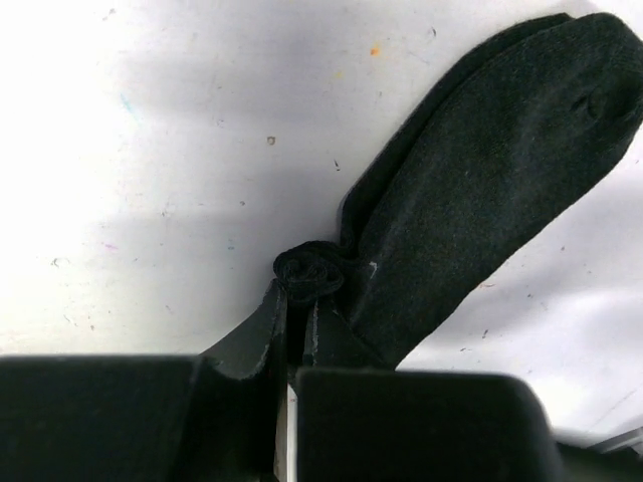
In this image, the depth of pixel <63, 166> is roughly 11 centimeters.
Pixel <220, 321> lies at roughly 15 centimeters from the camera.
Measured in 3D, the distance from pixel <251, 143> to pixel <514, 320> is 19 centimeters.
As the crow flies, pixel <389, 121> to pixel <220, 321> is 10 centimeters.
